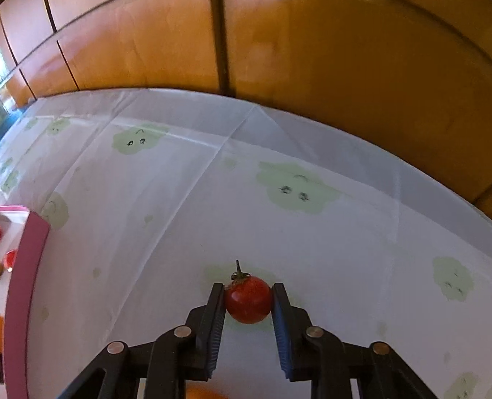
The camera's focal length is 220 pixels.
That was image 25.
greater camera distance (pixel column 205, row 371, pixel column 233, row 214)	Pixel column 233, row 214.
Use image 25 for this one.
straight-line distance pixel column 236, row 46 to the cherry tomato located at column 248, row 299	24.7 centimetres.
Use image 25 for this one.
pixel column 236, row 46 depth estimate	20.7 centimetres.
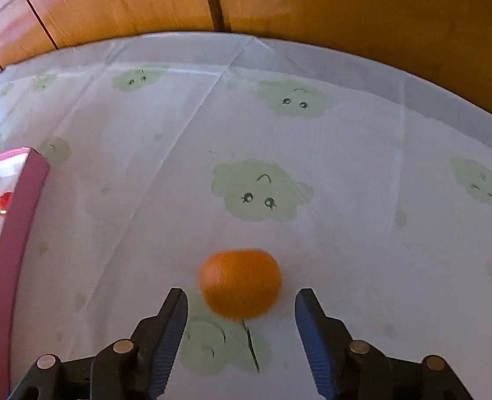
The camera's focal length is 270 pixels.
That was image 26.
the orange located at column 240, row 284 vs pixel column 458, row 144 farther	Pixel column 458, row 144.
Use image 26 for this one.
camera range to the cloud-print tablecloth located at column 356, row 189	16.9 centimetres.
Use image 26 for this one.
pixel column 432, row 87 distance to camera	20.9 centimetres.
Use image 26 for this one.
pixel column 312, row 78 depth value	22.1 centimetres.
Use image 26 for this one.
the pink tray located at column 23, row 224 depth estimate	17.1 centimetres.
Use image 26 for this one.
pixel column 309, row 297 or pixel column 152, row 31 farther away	Pixel column 152, row 31.
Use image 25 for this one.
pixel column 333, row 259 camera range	14.2 centimetres.
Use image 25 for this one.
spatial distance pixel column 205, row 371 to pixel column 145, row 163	18.1 centimetres.
